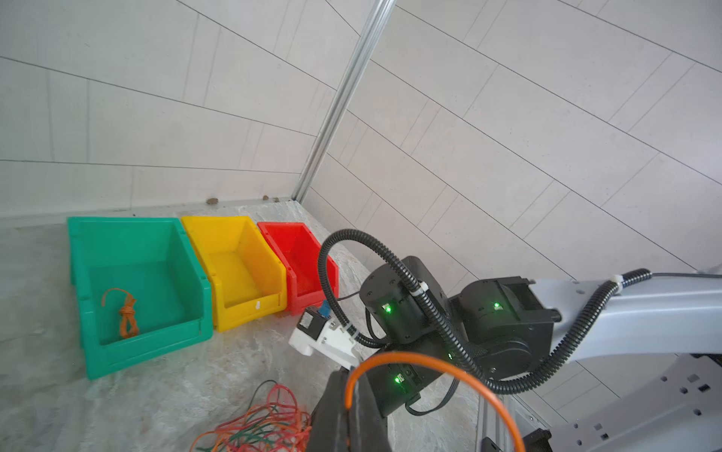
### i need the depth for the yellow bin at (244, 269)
It's roughly 48.5 cm from the lens.

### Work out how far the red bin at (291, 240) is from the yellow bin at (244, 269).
Looks like 11.7 cm.

